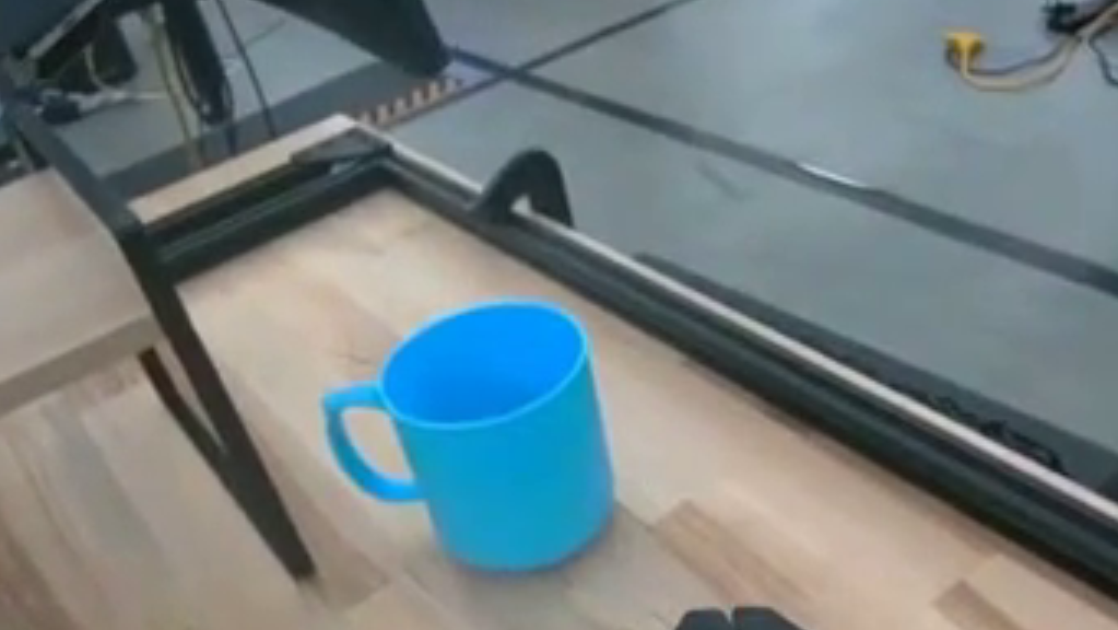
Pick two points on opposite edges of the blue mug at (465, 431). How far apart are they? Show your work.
Physical span: about 11.0 cm
Edges: (445, 318), (490, 570)
Span in pixels = sqrt((490 - 445)^2 + (570 - 318)^2) = 256 px
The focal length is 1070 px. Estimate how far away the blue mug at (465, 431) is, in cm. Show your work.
Depth = focal length * physical span / span in pixels = 1070 * 11.0 / 256 = 46.0 cm
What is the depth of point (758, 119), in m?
2.801
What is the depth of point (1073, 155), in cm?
239.3
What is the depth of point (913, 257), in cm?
218.6
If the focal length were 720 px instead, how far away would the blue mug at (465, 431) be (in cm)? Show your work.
Depth = focal length * physical span / span in pixels = 720 * 11.0 / 256 = 30.9 cm
